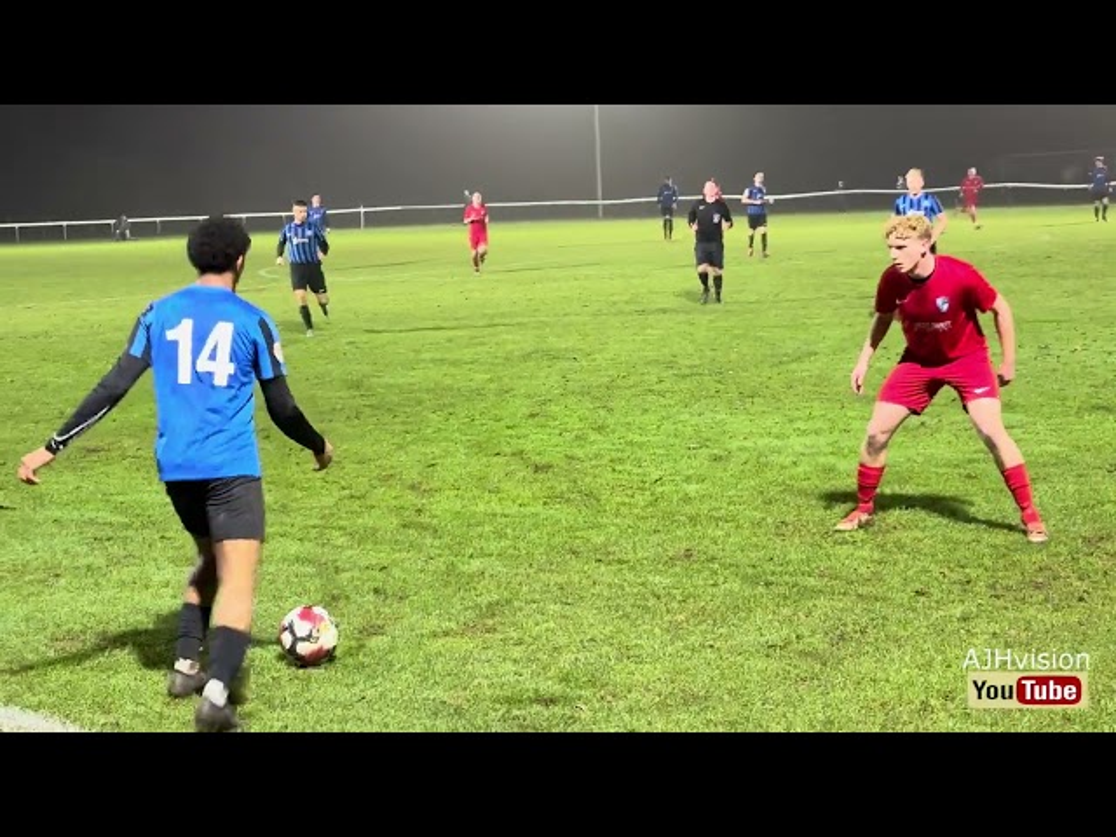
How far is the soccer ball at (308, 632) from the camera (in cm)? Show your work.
Opposite edges: (308, 605), (308, 666)
Physical span ~ 27.7 cm
Span in pixels = 666 - 605 = 61 px
Focal length ~ 1230 px
Distance = focal length * physical span / span in pixels = 1230 * 27.7 / 61 = 558.5 cm
